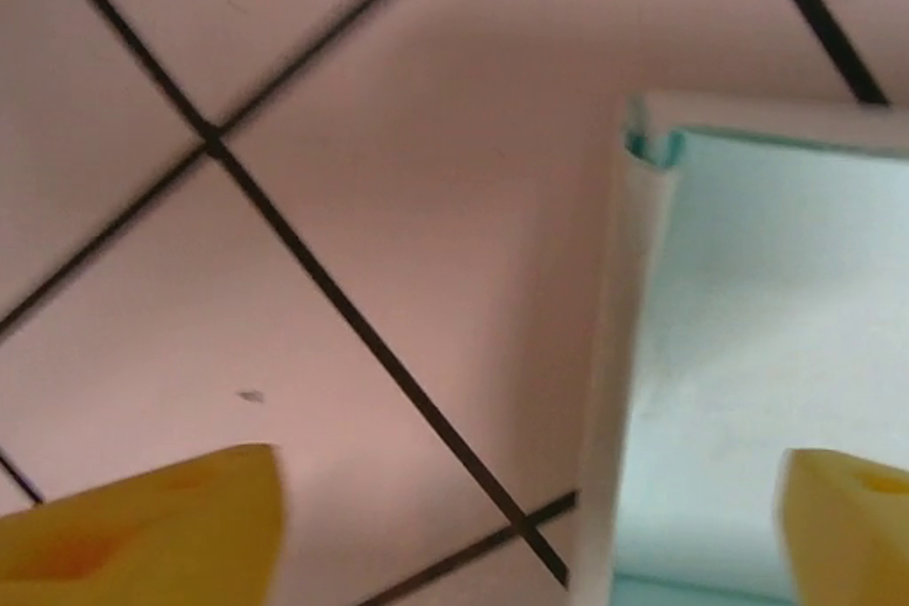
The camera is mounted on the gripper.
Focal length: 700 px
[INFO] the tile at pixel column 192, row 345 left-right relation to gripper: left
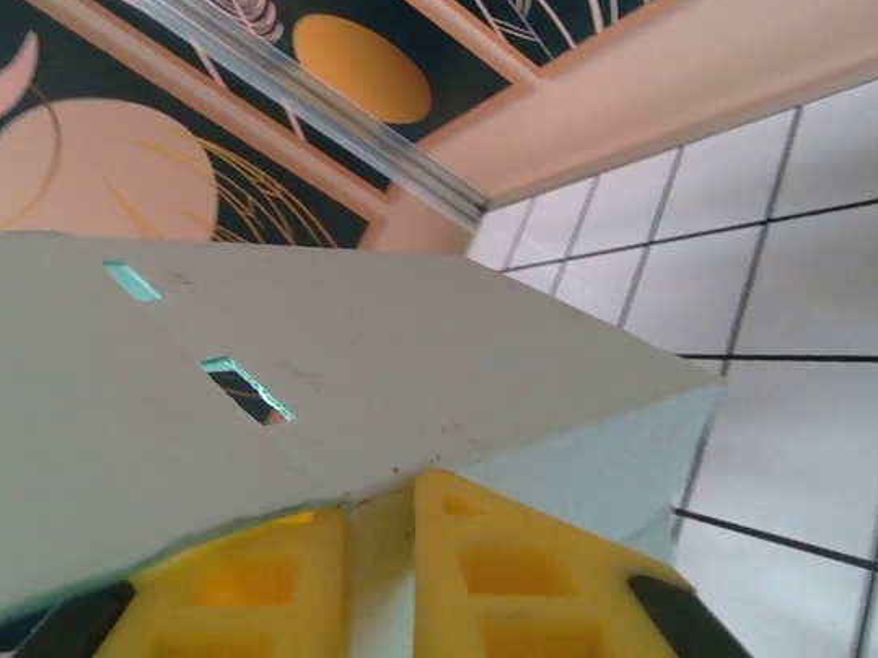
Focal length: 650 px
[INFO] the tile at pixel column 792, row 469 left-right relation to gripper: right
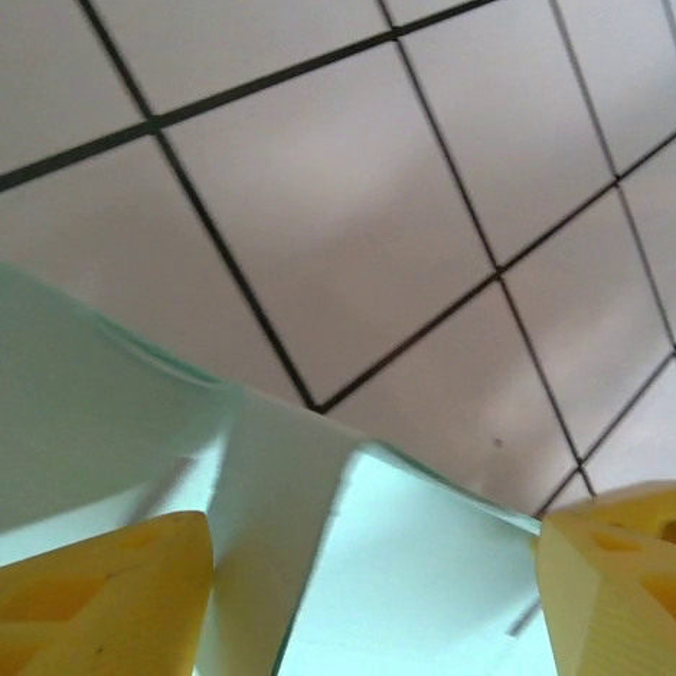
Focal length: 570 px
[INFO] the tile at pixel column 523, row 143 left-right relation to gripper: right
